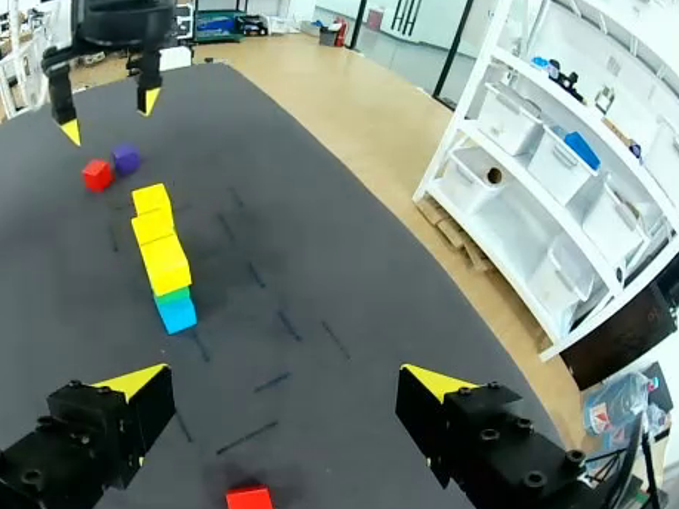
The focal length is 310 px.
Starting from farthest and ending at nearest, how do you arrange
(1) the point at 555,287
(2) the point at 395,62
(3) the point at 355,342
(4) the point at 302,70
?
(2) the point at 395,62
(4) the point at 302,70
(1) the point at 555,287
(3) the point at 355,342

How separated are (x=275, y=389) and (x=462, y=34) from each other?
3364 millimetres

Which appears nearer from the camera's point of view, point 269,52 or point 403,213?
point 403,213

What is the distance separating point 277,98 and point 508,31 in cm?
165.0

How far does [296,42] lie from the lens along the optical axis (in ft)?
10.469

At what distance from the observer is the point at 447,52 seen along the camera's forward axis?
2664 millimetres

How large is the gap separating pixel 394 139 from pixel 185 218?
202.1 centimetres

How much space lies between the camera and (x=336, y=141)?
1900mm

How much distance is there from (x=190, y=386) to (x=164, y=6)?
316 mm

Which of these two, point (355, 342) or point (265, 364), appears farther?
point (355, 342)

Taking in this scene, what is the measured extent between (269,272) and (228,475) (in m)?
0.205

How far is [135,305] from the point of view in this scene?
25.4 centimetres

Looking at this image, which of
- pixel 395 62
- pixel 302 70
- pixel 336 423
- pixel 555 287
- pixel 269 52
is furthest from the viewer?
pixel 395 62

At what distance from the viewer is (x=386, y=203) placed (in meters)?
1.642

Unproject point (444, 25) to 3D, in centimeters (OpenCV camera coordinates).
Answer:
(117.3, -233.0, 245.8)

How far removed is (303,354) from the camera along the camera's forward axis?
0.278 metres

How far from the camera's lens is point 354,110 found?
2.247 metres

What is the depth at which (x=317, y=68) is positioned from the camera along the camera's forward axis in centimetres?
266.3

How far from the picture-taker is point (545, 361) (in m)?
1.269

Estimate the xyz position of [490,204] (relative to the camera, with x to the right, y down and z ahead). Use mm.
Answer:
(855, -277, 1603)

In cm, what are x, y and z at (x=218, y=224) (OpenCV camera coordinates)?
(-14.0, -3.6, 34.5)

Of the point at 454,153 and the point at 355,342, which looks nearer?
the point at 355,342

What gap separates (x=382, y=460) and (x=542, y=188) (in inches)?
50.31
